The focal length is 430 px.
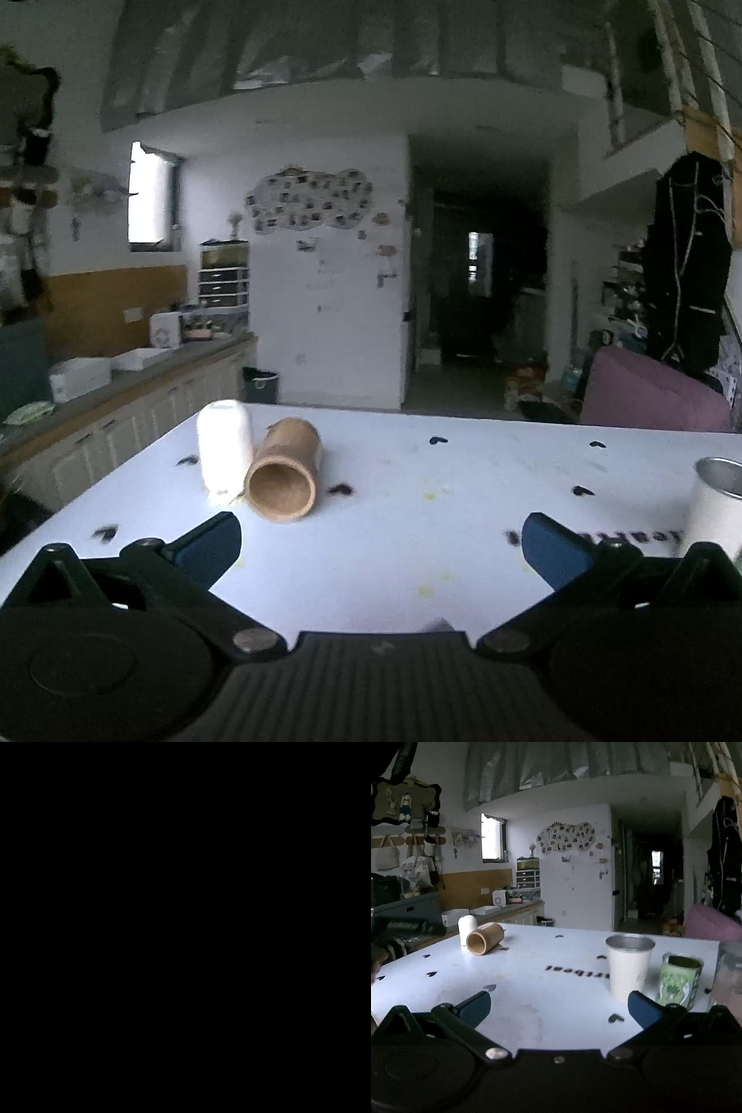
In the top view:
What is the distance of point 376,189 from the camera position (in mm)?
2663

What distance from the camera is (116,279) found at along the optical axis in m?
2.198

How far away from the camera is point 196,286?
2.997 m

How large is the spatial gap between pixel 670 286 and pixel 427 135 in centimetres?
206.8

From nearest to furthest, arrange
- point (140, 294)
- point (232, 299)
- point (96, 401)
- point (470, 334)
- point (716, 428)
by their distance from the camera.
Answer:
point (716, 428), point (96, 401), point (140, 294), point (232, 299), point (470, 334)

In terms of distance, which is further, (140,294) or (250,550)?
(140,294)

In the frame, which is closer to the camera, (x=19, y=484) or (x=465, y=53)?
(x=19, y=484)

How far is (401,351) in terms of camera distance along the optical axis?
9.432ft

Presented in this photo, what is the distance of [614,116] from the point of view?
1.450 metres

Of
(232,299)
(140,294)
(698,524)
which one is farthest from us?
(232,299)

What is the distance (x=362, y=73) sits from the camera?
5.364 feet

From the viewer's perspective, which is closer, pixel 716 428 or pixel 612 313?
pixel 716 428

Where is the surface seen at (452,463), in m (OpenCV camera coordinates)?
(0.103, 0.114, 0.515)

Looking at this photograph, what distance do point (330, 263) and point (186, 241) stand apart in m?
1.143

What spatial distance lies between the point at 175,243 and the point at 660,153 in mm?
2987

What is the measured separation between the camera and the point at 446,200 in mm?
4267

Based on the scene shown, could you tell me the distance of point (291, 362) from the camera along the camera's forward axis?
2.998 m

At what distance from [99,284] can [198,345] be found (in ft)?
2.468

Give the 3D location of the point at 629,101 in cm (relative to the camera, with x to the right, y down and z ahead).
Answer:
(115.6, -128.6, 139.7)

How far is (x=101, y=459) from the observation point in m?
1.453

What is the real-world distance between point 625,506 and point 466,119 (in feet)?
7.973

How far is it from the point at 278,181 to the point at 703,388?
2762 millimetres

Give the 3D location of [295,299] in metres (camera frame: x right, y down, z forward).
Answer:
(-0.521, -0.495, 2.899)
